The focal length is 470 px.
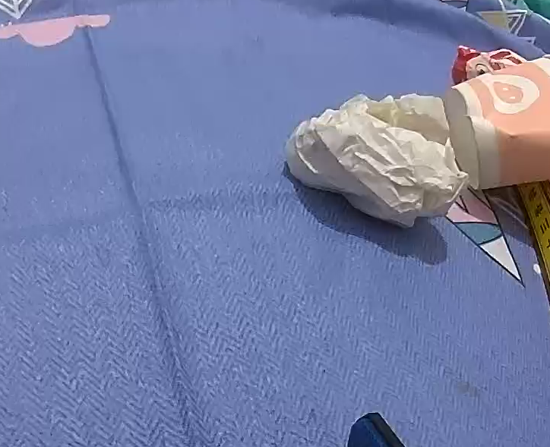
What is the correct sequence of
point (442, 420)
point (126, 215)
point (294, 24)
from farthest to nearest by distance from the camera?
1. point (294, 24)
2. point (126, 215)
3. point (442, 420)

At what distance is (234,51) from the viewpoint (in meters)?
0.279

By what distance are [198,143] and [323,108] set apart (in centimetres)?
8.2

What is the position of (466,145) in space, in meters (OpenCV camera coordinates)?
(0.092, -0.039, 0.209)

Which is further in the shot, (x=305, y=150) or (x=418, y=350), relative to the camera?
(x=305, y=150)

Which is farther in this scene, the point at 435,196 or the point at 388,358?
the point at 435,196

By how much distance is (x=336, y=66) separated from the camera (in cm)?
29.5

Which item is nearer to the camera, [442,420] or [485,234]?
[442,420]

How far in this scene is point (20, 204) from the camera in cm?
15.7

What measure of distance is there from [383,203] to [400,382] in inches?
2.57

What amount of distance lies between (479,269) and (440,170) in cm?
5.2

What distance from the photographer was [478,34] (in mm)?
418

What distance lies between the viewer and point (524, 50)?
43.5cm

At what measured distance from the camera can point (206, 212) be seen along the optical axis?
0.174 meters

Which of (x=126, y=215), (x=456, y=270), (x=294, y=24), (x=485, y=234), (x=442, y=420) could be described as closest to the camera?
(x=442, y=420)

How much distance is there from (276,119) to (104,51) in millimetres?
115

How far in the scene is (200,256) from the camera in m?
0.158

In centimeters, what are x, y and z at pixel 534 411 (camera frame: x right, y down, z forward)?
(10.3, 6.4, 14.8)

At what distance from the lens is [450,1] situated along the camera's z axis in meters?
0.479

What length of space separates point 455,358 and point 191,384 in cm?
9.5

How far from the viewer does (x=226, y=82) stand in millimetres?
247

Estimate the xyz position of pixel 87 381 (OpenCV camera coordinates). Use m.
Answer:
(-0.052, 0.044, 0.118)

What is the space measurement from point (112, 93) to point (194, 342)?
5.72 inches
